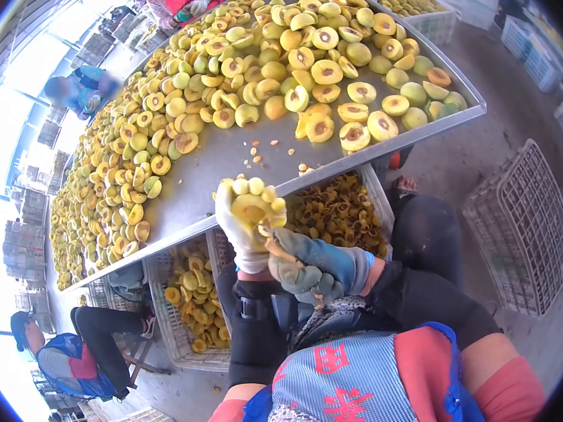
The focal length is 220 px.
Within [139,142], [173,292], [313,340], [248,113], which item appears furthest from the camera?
[173,292]

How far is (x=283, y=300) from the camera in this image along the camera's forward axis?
29.1 centimetres

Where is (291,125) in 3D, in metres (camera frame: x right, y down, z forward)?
(0.023, -0.188, 0.451)

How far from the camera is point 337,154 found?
1.326ft

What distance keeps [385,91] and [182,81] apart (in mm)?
549

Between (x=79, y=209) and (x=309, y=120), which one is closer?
(x=309, y=120)

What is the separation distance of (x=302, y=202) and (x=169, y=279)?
594 mm

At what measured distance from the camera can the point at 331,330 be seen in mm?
306

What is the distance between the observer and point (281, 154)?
0.442m

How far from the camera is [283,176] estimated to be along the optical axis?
429 mm

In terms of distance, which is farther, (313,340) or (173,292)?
(173,292)

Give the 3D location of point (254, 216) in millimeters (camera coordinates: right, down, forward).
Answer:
(-40, 9, 329)

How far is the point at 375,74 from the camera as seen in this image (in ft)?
1.351

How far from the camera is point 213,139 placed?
1.726 ft

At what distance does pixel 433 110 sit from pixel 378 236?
38.8 cm

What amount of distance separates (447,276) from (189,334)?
2.939 ft

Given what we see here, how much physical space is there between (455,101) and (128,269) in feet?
3.747

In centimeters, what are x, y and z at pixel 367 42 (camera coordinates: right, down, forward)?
(23.6, -45.2, 41.9)

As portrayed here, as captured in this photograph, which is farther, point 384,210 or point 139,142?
point 139,142

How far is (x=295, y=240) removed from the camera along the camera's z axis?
268 mm

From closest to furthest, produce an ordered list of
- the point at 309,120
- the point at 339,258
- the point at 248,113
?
the point at 339,258 < the point at 309,120 < the point at 248,113

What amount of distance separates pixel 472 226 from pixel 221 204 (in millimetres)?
827

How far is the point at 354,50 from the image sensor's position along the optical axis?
1.221 ft
